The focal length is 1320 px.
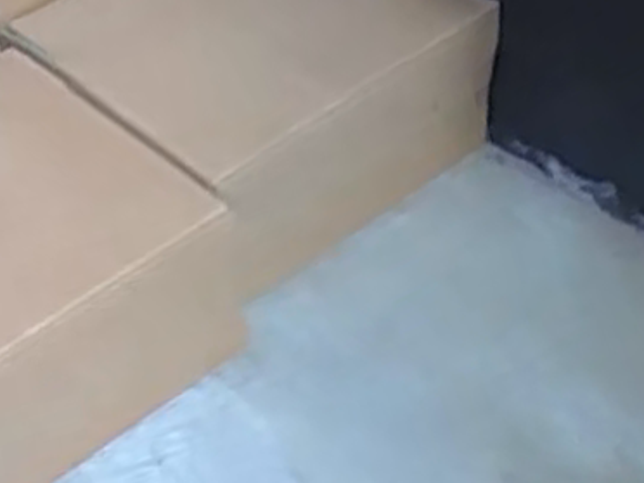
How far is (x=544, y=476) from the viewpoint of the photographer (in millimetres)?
787

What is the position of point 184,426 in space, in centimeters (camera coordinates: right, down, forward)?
(-8.6, 11.6, 81.7)

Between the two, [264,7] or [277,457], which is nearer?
[277,457]

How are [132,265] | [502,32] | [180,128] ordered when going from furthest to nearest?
1. [502,32]
2. [180,128]
3. [132,265]

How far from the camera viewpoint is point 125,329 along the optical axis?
30.06 inches

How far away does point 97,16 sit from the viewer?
912 millimetres

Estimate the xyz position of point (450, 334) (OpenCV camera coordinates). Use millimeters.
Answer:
(83, 60, 857)

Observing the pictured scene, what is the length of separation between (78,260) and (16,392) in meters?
0.082

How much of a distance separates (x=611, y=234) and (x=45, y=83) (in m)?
0.393

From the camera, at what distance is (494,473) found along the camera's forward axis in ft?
2.587

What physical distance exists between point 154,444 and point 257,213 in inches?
6.18

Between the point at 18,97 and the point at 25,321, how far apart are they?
0.204 metres

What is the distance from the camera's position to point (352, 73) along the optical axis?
83.1cm

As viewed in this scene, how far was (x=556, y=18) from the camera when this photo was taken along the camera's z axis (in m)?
0.918

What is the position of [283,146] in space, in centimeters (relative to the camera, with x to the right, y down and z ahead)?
(-2.4, -5.8, 80.4)

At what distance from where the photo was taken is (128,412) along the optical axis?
802mm

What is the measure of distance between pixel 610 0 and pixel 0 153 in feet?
1.363

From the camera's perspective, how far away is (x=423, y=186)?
95.1 cm

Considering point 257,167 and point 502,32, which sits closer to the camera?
point 257,167

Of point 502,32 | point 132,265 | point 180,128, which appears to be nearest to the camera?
point 132,265

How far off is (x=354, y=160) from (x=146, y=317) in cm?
15.9

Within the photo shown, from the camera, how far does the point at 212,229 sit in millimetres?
772

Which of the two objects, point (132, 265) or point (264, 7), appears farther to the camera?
point (264, 7)
